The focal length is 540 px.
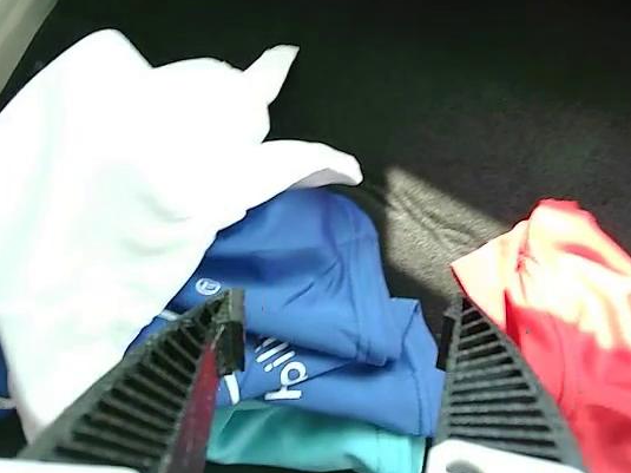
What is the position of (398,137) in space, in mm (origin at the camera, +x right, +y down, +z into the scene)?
(55, -66, 359)

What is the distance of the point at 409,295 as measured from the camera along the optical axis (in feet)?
1.11

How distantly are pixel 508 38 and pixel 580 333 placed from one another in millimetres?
192

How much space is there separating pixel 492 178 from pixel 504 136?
1.16 inches

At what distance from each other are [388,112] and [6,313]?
0.842 ft

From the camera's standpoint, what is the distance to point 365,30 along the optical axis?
382mm

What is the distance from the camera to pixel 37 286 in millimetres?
256

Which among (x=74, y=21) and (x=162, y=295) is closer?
(x=162, y=295)

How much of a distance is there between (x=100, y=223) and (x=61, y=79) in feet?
0.25

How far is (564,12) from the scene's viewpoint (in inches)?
14.25

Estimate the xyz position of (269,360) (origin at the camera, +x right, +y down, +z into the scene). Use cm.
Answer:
(-2.6, 7.1, 30.8)

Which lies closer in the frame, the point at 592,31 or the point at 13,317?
the point at 13,317

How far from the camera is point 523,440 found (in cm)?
8.6

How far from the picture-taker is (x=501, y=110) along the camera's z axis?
1.157 ft

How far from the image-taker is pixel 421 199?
0.35 m

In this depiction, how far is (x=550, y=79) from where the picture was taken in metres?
0.35

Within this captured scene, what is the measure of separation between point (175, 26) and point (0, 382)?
0.924 ft

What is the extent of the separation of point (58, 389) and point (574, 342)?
0.28 m

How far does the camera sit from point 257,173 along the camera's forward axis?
303 millimetres

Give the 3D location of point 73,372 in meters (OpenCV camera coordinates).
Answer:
(-0.120, 0.067, 0.262)

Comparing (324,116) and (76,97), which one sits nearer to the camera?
(76,97)
